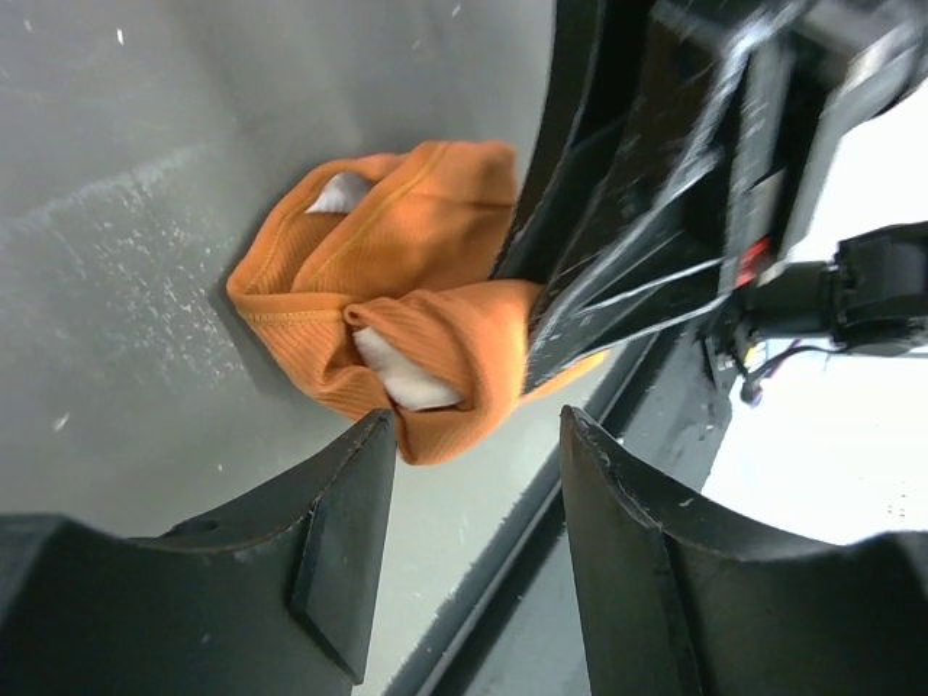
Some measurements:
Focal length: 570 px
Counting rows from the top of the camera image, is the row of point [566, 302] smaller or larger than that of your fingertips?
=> smaller
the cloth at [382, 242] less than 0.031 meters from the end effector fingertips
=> nope
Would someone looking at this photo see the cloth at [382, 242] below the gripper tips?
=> nope
